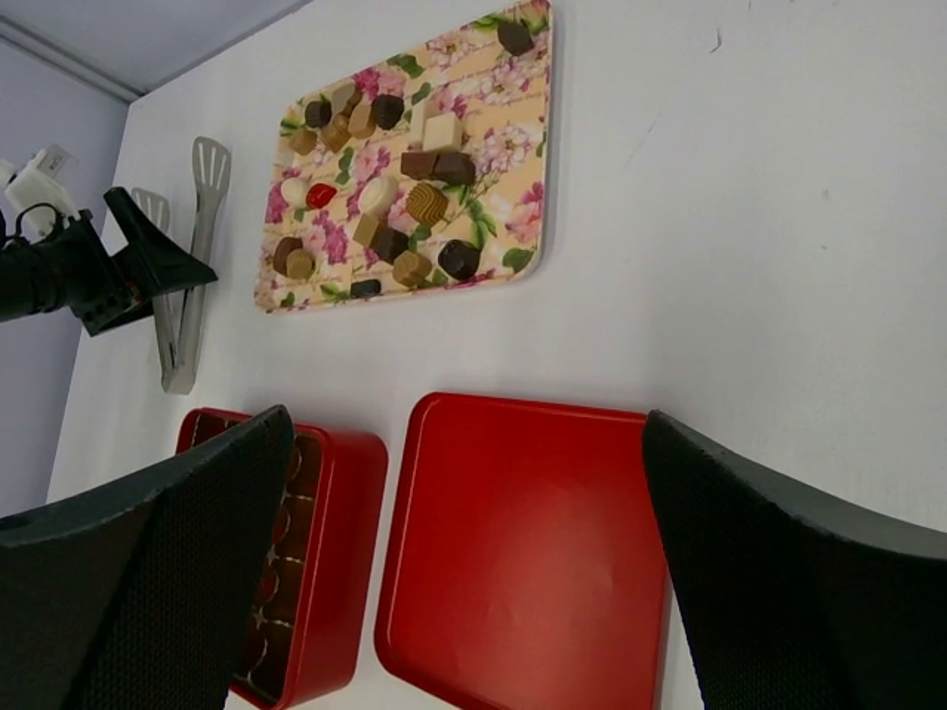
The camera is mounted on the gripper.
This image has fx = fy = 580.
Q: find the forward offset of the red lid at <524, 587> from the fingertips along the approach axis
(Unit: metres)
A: 0.032 metres.
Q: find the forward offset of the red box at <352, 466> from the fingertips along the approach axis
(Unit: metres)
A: 0.111 metres.
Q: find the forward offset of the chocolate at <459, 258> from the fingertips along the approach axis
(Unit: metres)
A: 0.226 metres.
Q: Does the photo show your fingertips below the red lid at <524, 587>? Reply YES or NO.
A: NO.
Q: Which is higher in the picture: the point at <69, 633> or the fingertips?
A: The fingertips.
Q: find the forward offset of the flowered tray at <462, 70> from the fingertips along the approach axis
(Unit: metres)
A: 0.379 metres.
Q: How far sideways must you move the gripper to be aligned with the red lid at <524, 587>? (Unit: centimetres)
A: Right by 3.2 centimetres.
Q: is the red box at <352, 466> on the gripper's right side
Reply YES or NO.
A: NO.
